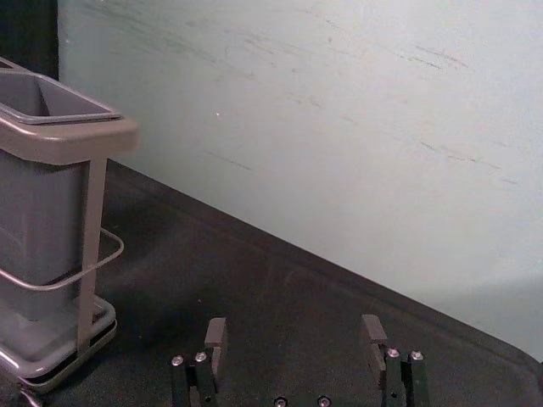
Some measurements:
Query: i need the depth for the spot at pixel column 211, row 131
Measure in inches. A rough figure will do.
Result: Approx. 29 inches
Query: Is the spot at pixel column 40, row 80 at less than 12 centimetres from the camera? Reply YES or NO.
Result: NO
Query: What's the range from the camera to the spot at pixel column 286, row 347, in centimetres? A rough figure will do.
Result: Approx. 29 centimetres
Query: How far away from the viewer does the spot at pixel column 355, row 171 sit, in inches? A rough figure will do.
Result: Approx. 27 inches
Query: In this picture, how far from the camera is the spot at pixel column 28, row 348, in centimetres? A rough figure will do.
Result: Approx. 20 centimetres
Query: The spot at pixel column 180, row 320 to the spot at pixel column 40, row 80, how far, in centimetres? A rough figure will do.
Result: Approx. 20 centimetres
